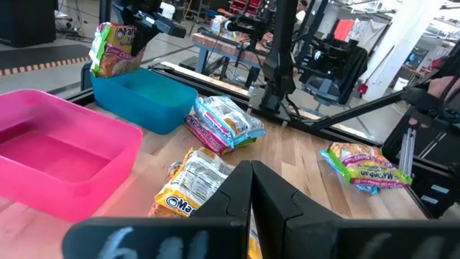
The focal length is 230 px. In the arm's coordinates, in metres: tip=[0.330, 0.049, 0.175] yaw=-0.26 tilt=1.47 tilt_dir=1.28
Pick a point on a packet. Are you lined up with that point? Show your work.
Packet: at (237, 126)
Where the gripper would land if lowered vertically: below the image
Error right in the image ~ 0.034 m
Error up in the image ~ 0.309 m
Image right, in the arm's axes = (cos(yaw), sin(yaw)) = (cos(-0.26), sin(-0.26)) = (0.966, -0.257)
Image up, in the arm's axes = (-sin(yaw), cos(yaw)) = (0.257, 0.966)
Move = error right * image right + error up * image up = 0.034 * (0.966, -0.257) + 0.309 * (0.257, 0.966) = (0.112, 0.290) m
Goal = tip + move = (0.330, 0.049) + (0.112, 0.290) = (0.442, 0.339) m
Length of the move = sqrt(0.112**2 + 0.290**2) = 0.311 m
Lined up (within 0.02 m)? 0.311 >= 0.02, so no
